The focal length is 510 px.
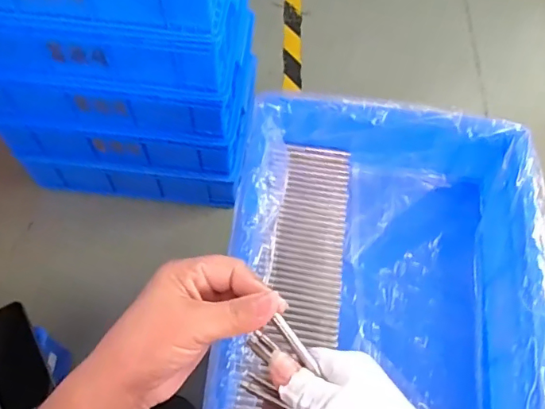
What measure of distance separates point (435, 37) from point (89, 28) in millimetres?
813

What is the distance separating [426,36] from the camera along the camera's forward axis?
1.195 m

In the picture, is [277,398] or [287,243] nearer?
[277,398]

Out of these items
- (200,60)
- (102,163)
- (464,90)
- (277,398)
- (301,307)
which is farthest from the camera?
(464,90)

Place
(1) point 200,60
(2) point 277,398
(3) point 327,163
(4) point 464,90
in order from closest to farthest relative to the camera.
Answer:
(2) point 277,398 → (3) point 327,163 → (1) point 200,60 → (4) point 464,90

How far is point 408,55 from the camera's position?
1.202 m

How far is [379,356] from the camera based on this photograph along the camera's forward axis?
547 mm

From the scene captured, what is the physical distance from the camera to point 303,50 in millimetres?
1191

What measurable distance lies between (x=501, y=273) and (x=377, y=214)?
0.161 meters

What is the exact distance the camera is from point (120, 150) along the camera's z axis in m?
0.880

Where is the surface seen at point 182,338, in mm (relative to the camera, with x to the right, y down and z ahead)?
(-55, 82, 306)

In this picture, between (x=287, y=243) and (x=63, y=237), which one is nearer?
(x=287, y=243)

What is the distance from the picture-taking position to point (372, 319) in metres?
0.569

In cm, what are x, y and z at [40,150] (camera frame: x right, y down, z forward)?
(-39.3, -9.0, 88.6)

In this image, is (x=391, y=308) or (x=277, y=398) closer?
(x=277, y=398)

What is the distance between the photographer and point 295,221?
0.585 metres

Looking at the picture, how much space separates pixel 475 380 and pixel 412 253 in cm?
15.8

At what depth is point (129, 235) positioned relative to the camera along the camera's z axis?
0.966 m

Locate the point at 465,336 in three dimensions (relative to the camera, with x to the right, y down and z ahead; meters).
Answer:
(0.212, 0.145, 0.547)

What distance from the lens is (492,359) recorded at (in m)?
0.528

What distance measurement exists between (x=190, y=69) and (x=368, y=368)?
0.495 meters

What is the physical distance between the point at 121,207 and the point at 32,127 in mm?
211

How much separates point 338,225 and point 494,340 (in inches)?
8.20
